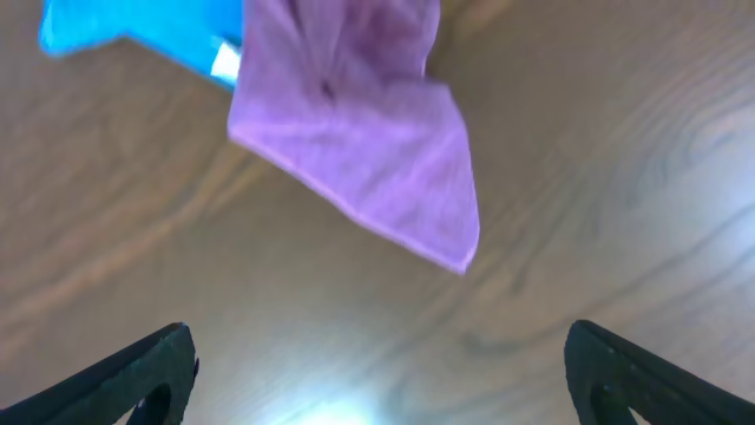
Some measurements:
State the gripper-frame displacement from the fingertips to the purple cloth at x=367, y=141. Measure in centimeters. Number only. Count left and down and forward as positive.
(+0.6, -0.3, +19.7)
side-to-side offset of the blue cloth at x=143, y=34 from fingertips
Measure in centimeters. Number only. Positive means left.
+16.5
What distance is the blue cloth at x=143, y=34 from the camera at, in centimeters? Number only.
26.8
